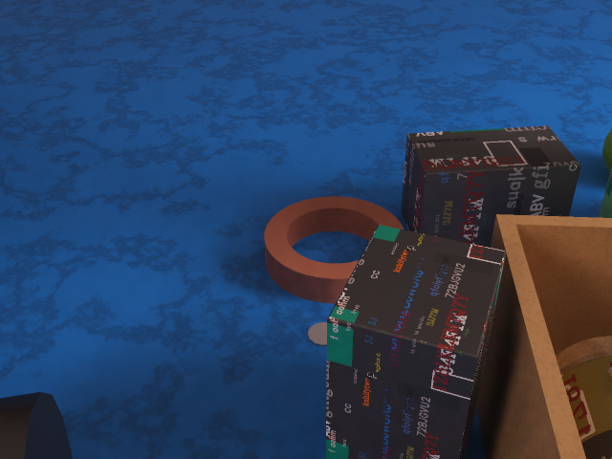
range to the box @ (484, 180) ... 20.9 in
pixel (74, 405) depth ... 17.4 in
estimated depth of pixel (295, 243) ... 23.0 in
